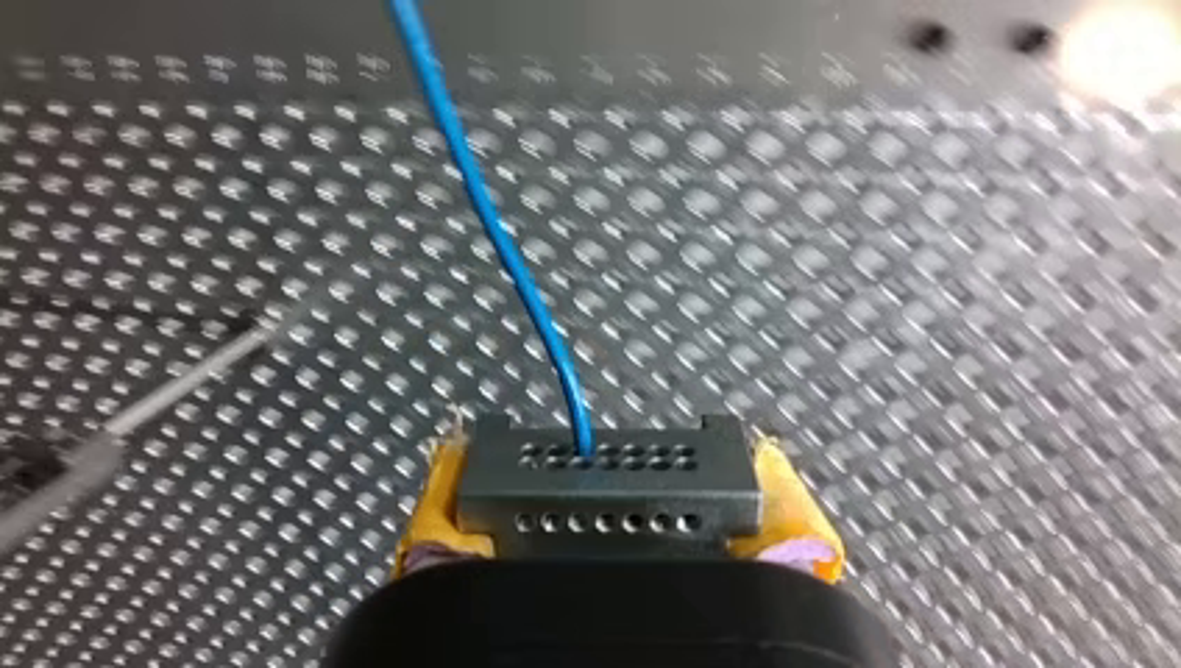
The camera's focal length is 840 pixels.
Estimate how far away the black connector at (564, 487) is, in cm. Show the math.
Actual size ≈ 4.0 cm
Opposite edges: (458, 487), (756, 487)
Apparent size = 756 - 458 = 298 px
Depth = focal length * actual size / apparent size = 840 * 4.0 / 298 = 11.3 cm
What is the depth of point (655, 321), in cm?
31.8
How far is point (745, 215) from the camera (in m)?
0.297
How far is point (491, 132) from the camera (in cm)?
30.1
